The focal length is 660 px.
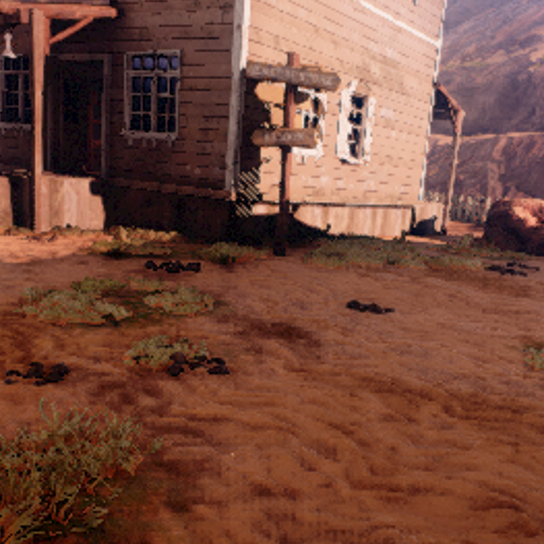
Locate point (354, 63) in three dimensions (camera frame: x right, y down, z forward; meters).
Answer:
(1.81, -4.35, 14.40)

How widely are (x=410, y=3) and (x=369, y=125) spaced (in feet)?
10.8

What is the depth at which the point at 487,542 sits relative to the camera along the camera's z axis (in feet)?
9.20

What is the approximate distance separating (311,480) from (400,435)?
3.10 feet

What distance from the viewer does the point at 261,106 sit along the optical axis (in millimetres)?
12116

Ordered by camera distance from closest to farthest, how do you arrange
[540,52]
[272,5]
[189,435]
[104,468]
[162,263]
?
[104,468] < [189,435] < [162,263] < [272,5] < [540,52]

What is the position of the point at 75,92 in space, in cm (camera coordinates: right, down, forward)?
(-511, -464, 1847)

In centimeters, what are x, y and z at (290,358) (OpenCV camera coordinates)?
(17, 76, 557)

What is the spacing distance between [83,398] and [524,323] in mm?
5621

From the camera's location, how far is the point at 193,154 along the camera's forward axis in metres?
12.3

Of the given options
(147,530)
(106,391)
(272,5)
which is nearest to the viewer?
(147,530)

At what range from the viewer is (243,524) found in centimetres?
285

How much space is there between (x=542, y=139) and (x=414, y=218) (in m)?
12.2

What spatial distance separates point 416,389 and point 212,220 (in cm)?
780

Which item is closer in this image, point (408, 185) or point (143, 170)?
point (143, 170)

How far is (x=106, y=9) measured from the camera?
502 inches

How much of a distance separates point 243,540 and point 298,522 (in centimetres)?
32

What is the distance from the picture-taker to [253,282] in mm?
8995

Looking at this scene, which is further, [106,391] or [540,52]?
[540,52]

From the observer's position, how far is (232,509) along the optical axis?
2979 millimetres

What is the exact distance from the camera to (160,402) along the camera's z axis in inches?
170

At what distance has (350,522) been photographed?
2.93 m

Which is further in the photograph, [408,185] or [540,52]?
[540,52]
